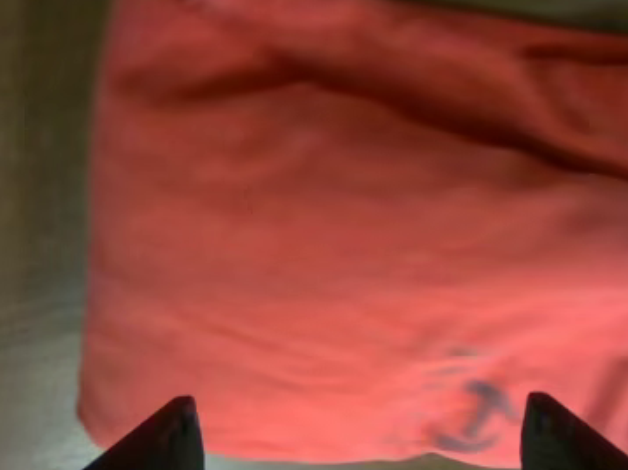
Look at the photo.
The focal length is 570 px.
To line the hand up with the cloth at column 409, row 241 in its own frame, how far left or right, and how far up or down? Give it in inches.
right 0.6, down 0.8

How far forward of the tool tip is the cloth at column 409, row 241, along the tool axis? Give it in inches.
4.1

